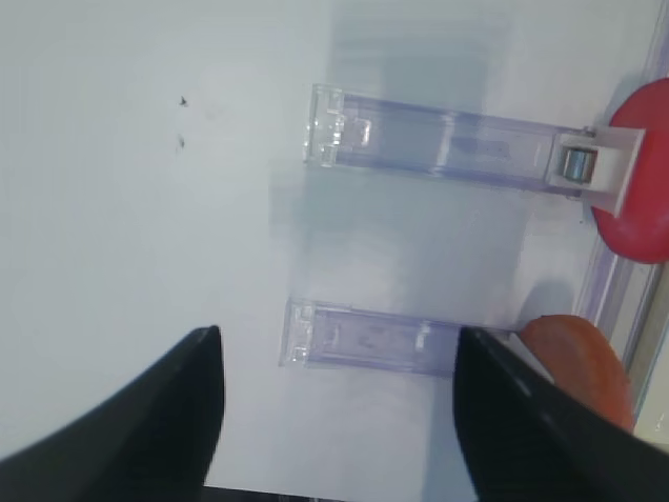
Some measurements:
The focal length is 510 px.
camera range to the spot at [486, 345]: 10.6cm
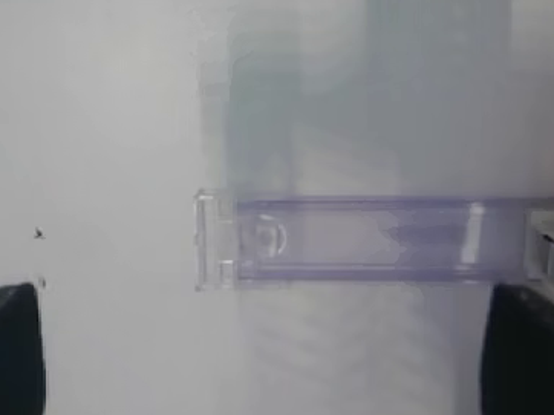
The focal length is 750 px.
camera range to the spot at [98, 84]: 27.7cm
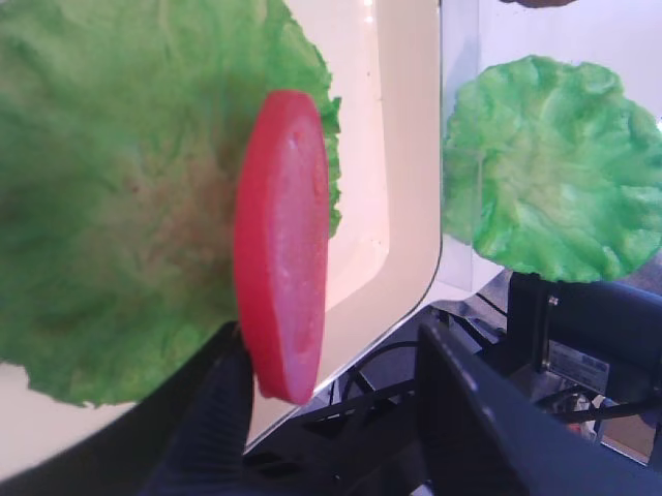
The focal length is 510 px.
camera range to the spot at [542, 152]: 25.3cm
